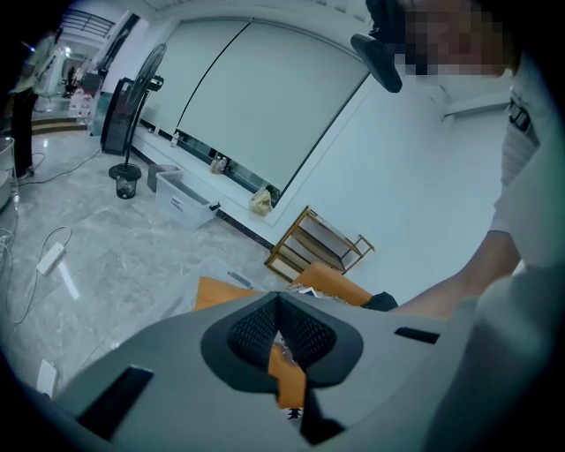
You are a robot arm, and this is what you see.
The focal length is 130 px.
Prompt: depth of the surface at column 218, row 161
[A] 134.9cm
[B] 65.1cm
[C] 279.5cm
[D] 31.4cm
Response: [A] 134.9cm

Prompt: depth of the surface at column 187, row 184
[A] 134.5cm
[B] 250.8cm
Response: [A] 134.5cm

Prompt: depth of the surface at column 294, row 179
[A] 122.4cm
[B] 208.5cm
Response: [A] 122.4cm

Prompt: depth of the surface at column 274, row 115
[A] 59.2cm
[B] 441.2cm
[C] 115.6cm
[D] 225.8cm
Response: [C] 115.6cm

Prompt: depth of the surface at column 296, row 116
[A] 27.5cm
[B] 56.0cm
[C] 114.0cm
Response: [C] 114.0cm

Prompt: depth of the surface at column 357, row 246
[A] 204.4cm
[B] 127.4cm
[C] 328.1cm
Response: [B] 127.4cm

